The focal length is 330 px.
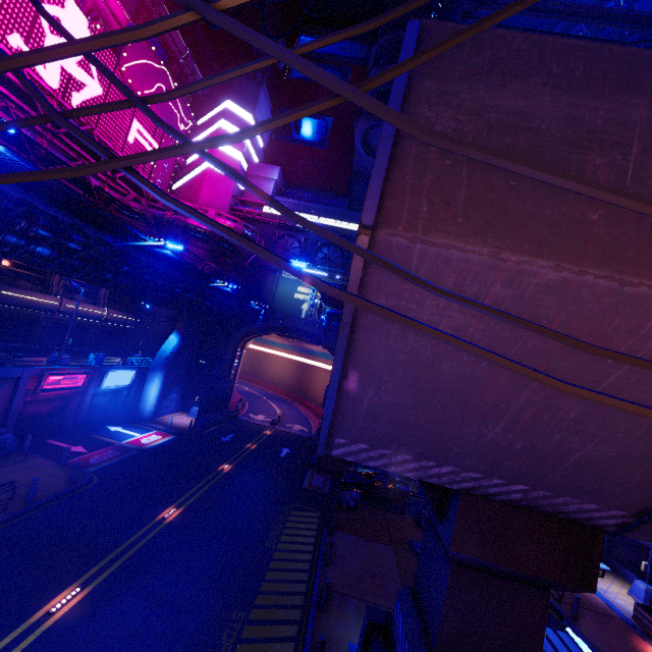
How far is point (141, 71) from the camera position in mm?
27625

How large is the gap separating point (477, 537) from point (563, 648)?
14.1m

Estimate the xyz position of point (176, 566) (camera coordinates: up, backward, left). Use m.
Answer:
(-9.69, -13.12, 6.01)

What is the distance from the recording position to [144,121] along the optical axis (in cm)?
2922

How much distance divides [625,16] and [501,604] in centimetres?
992

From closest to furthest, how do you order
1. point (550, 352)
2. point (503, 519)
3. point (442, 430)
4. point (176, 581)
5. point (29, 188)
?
point (550, 352)
point (442, 430)
point (503, 519)
point (29, 188)
point (176, 581)

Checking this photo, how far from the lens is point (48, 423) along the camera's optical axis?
2247cm

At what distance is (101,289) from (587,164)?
36.6m

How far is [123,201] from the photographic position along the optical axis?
85.1ft

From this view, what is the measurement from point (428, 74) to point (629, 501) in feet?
24.0

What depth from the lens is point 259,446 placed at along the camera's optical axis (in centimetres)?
3069

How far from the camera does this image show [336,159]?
47781 millimetres

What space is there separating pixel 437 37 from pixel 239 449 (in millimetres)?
29861

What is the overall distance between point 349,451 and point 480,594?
3921mm

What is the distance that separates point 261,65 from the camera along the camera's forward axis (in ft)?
4.82

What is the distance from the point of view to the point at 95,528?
14.2 m

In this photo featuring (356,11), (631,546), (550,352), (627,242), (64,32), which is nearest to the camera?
(64,32)

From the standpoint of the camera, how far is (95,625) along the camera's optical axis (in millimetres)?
9953

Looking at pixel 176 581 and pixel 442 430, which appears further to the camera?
pixel 176 581

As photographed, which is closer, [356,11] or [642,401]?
[642,401]

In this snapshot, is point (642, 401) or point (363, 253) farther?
point (642, 401)

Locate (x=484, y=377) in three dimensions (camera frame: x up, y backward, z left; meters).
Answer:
(-0.72, -4.59, -2.23)

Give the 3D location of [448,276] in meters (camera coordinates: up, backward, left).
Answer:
(0.58, -3.80, -1.43)
